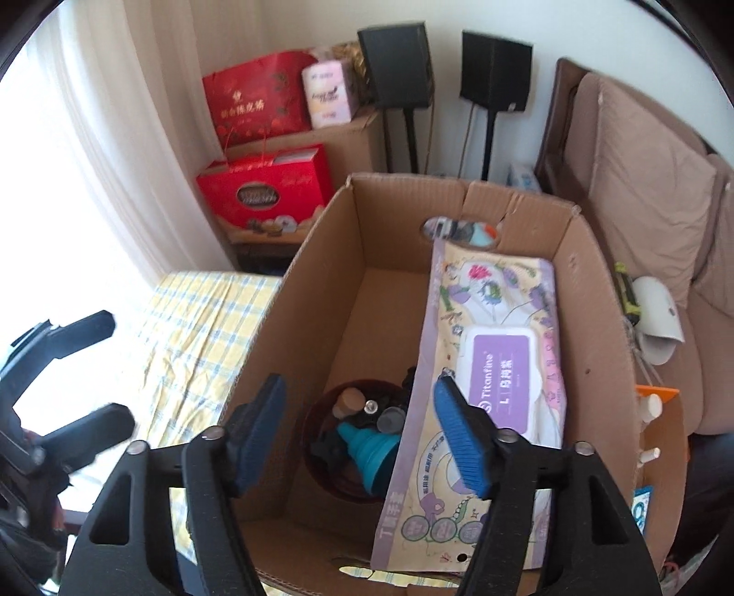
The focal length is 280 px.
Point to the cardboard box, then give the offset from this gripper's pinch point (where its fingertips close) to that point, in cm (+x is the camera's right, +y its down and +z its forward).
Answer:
[390, 321], offset (3.4, -1.7, 20.1)

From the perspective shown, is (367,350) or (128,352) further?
(128,352)

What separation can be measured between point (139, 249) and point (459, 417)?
0.56 m

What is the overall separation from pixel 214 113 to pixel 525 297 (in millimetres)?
726

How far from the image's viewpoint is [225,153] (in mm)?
589

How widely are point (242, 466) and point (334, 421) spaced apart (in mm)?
204

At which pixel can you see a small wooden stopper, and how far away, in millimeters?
(347, 400), 246 millimeters

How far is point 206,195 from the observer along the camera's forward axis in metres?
0.61

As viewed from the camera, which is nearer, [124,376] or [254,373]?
[254,373]

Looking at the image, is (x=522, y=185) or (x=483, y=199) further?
(x=522, y=185)

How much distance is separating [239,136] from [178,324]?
1.549 ft

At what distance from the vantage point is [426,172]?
0.90 meters

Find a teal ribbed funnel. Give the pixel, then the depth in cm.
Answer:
(367, 443), 20.7 cm

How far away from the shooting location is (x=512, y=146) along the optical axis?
74.2 centimetres

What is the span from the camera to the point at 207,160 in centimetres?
59.7

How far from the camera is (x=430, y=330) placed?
0.779 feet

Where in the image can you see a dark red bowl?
(321, 440)

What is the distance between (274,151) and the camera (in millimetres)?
565

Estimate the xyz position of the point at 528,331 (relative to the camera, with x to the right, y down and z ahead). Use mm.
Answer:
(146, 23, 214)

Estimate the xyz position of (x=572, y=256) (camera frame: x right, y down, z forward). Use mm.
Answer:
(220, -50, 230)

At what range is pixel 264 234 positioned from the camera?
70.1 centimetres
